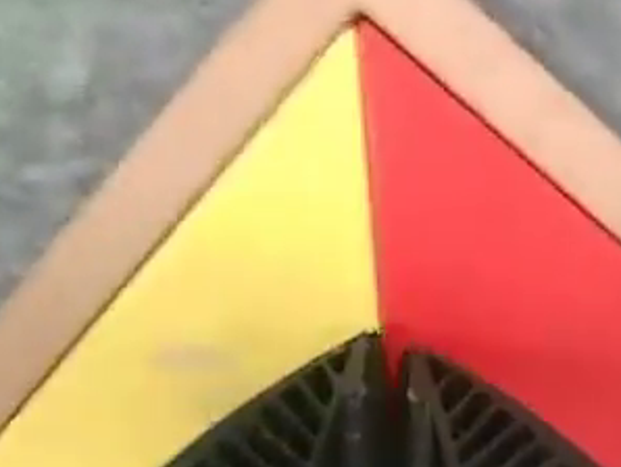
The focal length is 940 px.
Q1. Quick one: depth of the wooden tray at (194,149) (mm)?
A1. Roughly 130 millimetres.

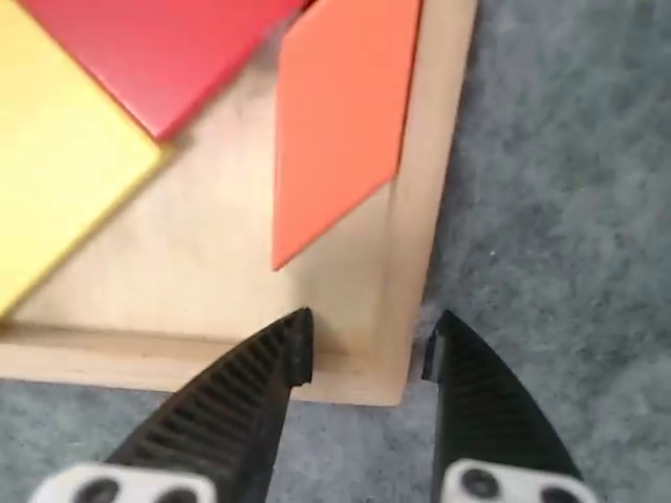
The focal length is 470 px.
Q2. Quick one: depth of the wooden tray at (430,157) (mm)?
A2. Roughly 106 millimetres.

